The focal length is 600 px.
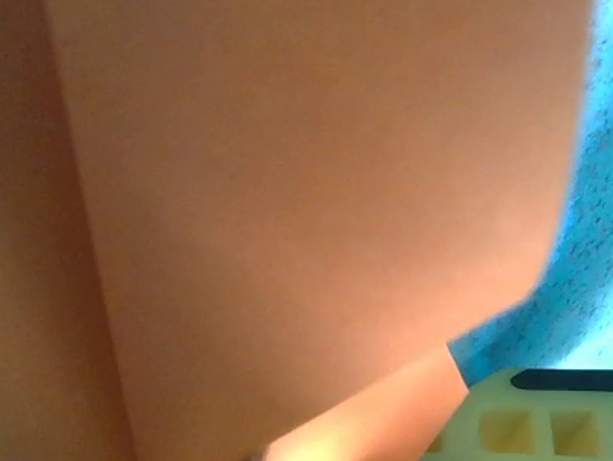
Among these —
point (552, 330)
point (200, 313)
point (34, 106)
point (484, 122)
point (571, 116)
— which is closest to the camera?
point (34, 106)

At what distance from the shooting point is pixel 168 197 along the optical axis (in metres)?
0.060

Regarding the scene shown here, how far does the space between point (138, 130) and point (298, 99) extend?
0.018 metres

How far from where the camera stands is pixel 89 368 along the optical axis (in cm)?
6.3

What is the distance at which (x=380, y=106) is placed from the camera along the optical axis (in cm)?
7.2

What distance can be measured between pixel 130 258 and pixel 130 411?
0.022 meters

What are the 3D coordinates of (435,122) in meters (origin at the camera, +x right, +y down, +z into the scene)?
(0.017, -0.014, 0.081)

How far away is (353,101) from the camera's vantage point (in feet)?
0.227

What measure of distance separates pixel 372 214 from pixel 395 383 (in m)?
0.037

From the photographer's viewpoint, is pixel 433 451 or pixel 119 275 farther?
pixel 433 451

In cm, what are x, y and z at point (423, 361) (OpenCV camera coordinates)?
(2.1, 2.3, 10.6)

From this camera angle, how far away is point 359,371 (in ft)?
0.303

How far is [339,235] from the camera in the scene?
0.077 metres

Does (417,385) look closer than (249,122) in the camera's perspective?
No

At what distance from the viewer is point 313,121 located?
6.7 centimetres

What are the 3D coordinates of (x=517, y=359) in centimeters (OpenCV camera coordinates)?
(5.3, 3.2, 15.1)

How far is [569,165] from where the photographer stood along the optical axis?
119 mm

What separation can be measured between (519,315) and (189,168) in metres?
0.101

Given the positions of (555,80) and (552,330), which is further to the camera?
(552,330)

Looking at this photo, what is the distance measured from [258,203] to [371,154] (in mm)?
17

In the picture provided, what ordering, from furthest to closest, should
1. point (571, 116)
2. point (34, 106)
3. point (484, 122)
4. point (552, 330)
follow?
point (552, 330) → point (571, 116) → point (484, 122) → point (34, 106)

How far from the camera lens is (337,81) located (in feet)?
0.219
